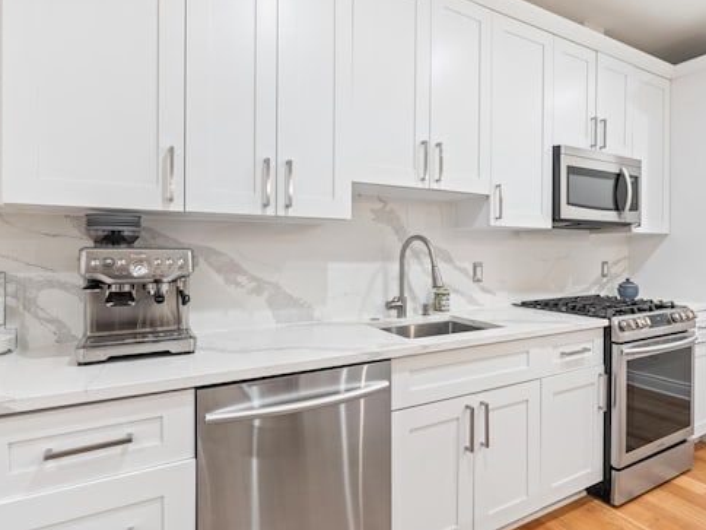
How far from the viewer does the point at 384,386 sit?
1498 millimetres

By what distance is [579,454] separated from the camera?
2.01 meters

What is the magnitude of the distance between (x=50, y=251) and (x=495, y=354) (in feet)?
5.56

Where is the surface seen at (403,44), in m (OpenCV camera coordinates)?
(0.22, -0.95, 1.85)

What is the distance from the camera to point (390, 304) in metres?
2.19

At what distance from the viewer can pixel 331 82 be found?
1.71 m

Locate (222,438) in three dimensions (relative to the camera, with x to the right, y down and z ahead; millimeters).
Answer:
(-358, 483, 1267)

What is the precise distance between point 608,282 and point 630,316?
1.13m

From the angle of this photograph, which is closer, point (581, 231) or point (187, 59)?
point (187, 59)

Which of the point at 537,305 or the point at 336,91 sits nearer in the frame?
the point at 336,91

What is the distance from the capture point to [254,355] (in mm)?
1427

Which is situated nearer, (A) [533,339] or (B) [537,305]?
(A) [533,339]

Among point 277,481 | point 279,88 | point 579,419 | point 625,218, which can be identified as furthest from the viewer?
point 625,218

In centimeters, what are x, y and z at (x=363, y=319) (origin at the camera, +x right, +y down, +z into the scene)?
(6, 27, 217)

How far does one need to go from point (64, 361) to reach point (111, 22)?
3.38ft

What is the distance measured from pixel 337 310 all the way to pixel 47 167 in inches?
48.2

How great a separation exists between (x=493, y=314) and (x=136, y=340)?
66.8 inches

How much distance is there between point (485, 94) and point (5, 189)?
189cm

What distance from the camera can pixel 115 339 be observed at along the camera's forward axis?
141cm

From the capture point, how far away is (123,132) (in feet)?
4.66

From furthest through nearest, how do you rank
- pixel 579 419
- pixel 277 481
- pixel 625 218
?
pixel 625 218 > pixel 579 419 > pixel 277 481

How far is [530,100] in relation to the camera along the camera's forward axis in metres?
2.22

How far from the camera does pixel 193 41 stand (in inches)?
58.5
